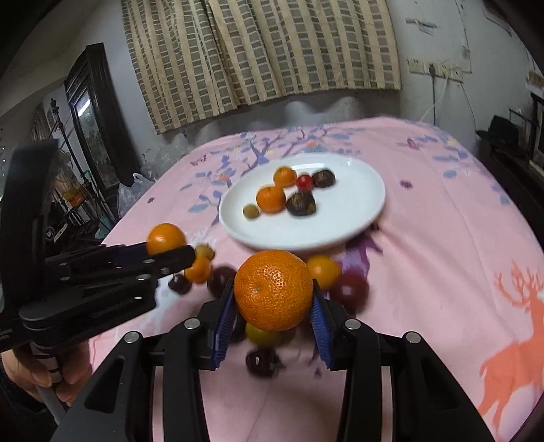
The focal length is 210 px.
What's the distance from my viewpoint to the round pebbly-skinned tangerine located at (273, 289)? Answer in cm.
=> 9.7 centimetres.
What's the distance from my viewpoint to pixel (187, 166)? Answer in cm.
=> 60.8 centimetres.
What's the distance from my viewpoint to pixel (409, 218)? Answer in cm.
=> 24.9 centimetres.
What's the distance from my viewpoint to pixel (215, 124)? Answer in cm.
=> 110.3 centimetres.
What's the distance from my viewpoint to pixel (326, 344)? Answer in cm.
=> 7.1 centimetres.
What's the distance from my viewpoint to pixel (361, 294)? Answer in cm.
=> 16.8 centimetres.
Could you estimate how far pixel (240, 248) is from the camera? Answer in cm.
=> 28.9 centimetres.
